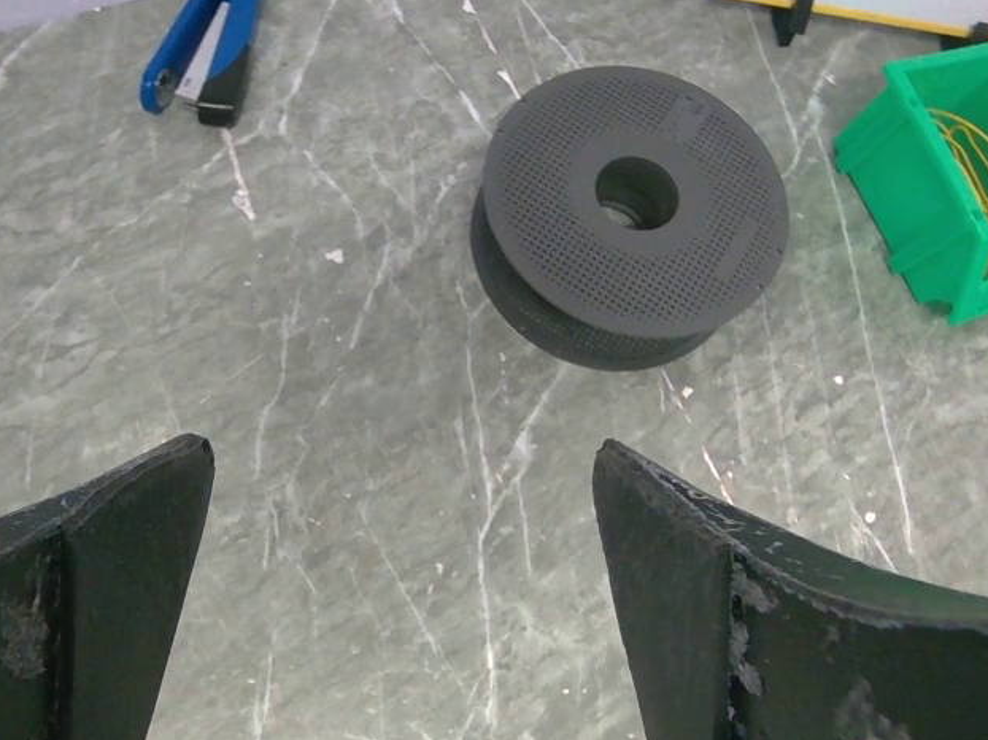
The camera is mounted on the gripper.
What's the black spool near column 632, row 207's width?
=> Best guess: 19 cm.
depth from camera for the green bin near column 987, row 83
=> Its depth is about 51 cm.
